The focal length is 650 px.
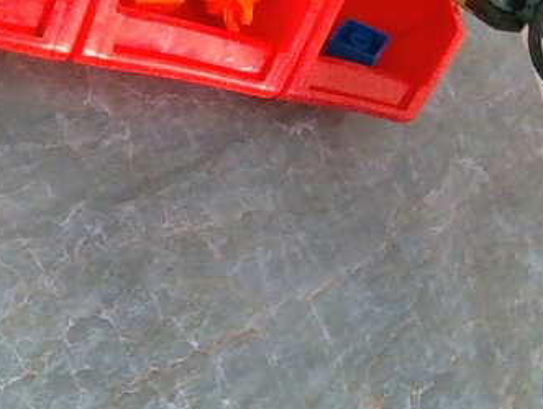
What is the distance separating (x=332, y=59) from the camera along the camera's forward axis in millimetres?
355

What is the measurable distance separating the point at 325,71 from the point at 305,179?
6.9 centimetres

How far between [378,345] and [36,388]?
0.686ft

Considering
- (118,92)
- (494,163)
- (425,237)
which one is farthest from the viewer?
(494,163)

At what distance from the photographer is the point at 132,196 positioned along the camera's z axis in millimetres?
306

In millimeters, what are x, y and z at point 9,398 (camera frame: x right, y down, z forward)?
(-101, 74, 248)

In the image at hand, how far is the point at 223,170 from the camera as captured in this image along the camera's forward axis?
13.67 inches

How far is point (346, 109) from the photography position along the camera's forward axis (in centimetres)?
39.1

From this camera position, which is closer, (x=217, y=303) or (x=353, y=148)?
(x=217, y=303)

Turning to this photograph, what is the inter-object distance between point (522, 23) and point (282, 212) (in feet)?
0.523

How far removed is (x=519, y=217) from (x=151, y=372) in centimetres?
37.1

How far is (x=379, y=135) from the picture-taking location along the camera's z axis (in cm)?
45.1

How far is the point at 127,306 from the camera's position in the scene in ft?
0.954

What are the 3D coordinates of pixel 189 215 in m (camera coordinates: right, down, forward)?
(-0.042, 0.005, 0.326)

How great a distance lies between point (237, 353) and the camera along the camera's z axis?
1.069ft

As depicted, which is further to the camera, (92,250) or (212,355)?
(212,355)

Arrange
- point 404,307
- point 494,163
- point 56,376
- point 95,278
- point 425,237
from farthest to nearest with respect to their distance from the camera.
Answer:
1. point 494,163
2. point 425,237
3. point 404,307
4. point 95,278
5. point 56,376

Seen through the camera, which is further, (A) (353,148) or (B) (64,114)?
(A) (353,148)

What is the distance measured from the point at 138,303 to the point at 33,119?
0.096 meters

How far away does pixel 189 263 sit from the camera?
0.319 m

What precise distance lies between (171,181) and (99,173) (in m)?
0.040

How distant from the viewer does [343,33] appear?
1.359 ft

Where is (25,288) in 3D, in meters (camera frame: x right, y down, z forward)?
(-0.101, 0.034, 0.261)
